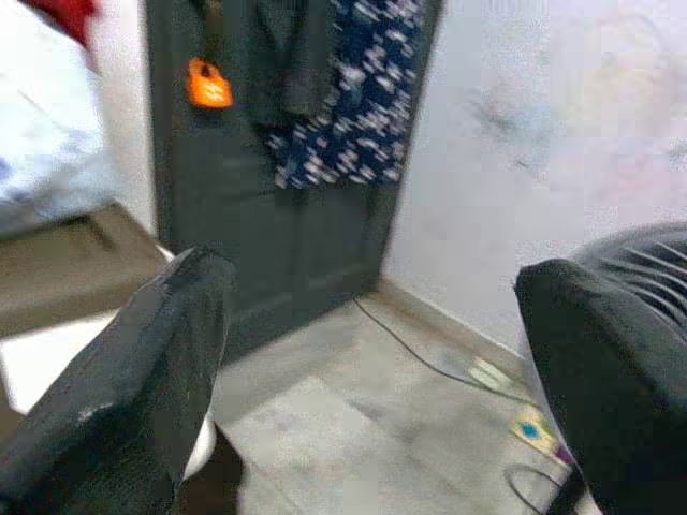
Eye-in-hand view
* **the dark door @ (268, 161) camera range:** 1001 mm
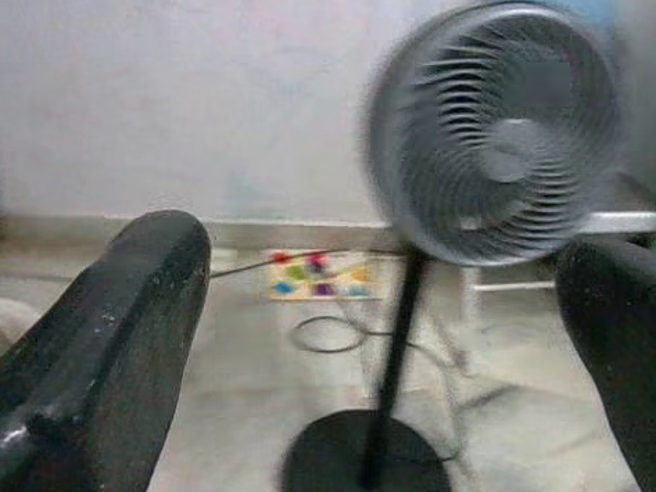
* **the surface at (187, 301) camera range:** 90 mm
